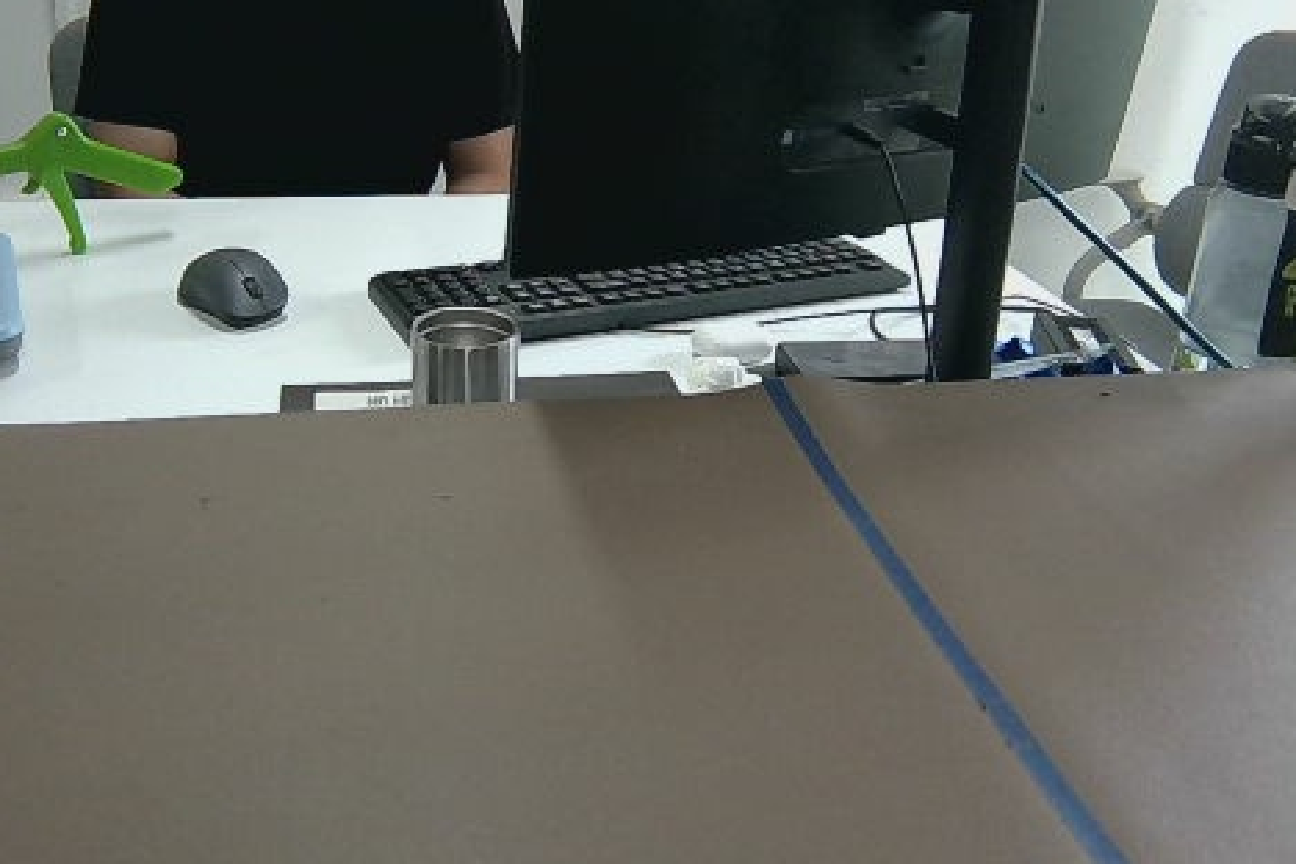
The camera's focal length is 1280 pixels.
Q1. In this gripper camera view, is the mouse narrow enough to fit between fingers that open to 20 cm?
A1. Yes

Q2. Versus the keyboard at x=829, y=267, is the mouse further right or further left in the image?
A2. Left

